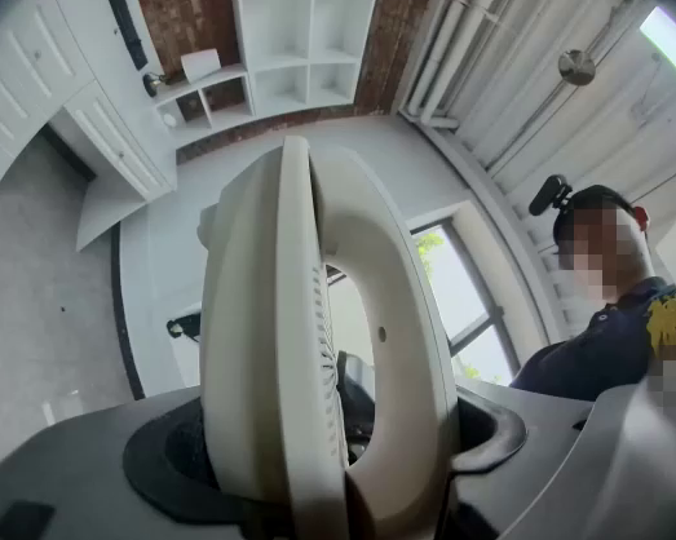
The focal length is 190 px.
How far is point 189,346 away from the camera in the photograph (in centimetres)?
99.9

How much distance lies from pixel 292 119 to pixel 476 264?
194.0 cm

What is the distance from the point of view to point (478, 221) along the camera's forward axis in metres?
1.361

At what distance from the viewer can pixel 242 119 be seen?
0.925 m

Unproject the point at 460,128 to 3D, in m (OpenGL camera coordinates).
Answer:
(1.080, 1.256, -1.385)

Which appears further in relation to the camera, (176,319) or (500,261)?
(500,261)

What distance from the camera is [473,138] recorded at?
1.335 metres

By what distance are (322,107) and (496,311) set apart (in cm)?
222.6

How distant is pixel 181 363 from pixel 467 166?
8.222 feet

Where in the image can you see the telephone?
(300, 380)

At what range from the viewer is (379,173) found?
1323mm

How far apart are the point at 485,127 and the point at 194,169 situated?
2.281 metres

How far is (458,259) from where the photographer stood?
5.057 ft

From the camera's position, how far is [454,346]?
1.307 m

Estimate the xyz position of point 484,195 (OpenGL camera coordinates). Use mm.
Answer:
(1145, 596, -1316)

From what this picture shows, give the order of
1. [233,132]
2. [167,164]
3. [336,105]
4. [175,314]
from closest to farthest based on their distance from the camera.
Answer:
[167,164] → [175,314] → [233,132] → [336,105]

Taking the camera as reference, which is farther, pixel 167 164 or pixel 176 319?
pixel 176 319

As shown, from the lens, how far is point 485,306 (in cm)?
143.7
